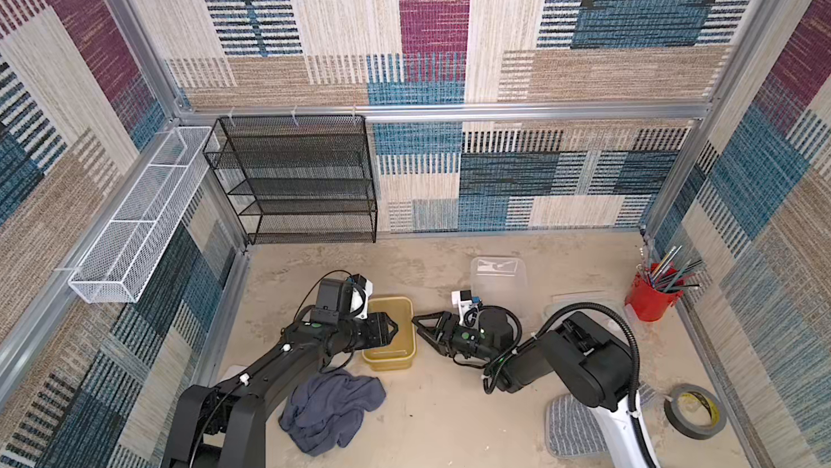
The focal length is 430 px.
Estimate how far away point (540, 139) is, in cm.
105.0
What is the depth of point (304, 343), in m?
0.623
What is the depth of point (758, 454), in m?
0.882
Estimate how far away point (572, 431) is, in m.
0.869
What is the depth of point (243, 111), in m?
0.936
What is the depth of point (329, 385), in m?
0.882
